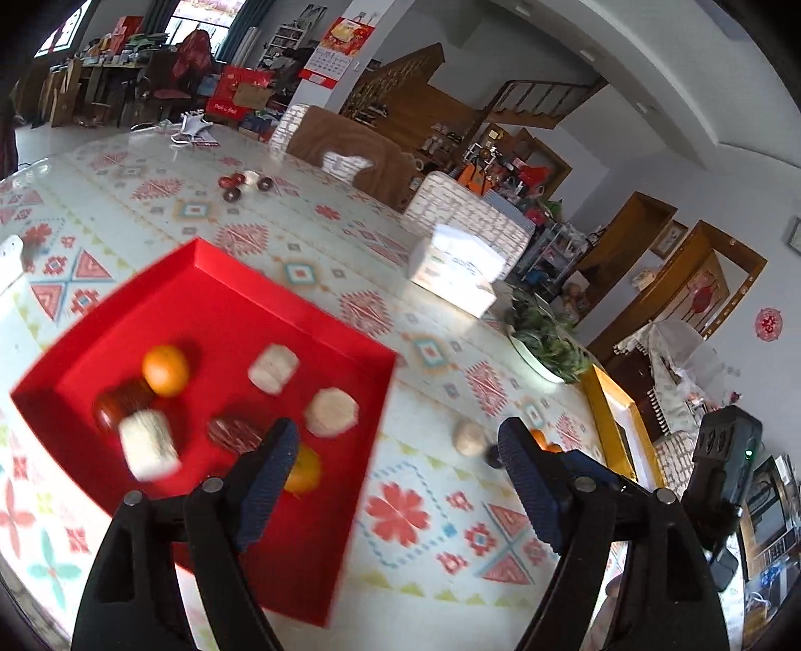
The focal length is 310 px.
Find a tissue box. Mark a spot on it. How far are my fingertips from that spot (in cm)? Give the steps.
Where the fingertips would meet: pixel (399, 417), depth ≈ 13.1 cm
Tissue box: pixel (449, 276), depth ≈ 45.7 cm
Forward = object depth − fingertip depth = 45.7 − 13.1 = 32.6 cm
Right of the fingertips ≈ 7.6 cm
Down from the fingertips ≈ -12.7 cm
Straight-line distance = √(forward² + right² + down²) = √(32.6² + 7.6² + (-12.7)²) = 35.8 cm
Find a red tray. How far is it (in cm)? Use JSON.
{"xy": [198, 299], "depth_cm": 23.6}
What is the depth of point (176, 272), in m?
0.23
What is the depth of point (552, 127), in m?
3.44
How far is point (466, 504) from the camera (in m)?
0.24
